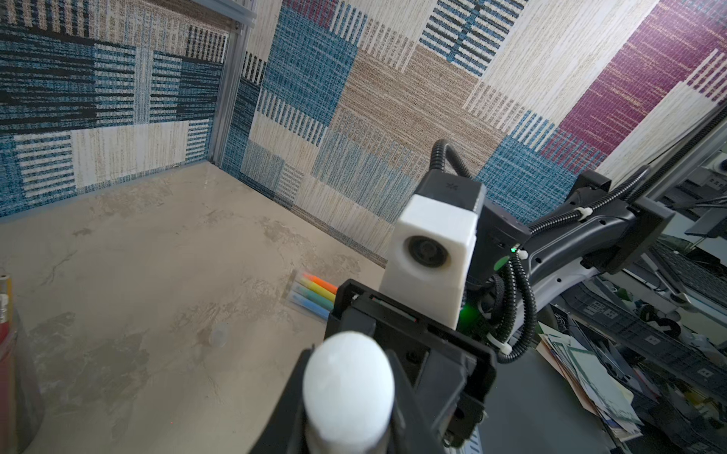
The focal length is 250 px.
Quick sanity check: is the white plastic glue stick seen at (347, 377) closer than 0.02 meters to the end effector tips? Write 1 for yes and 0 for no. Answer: 0
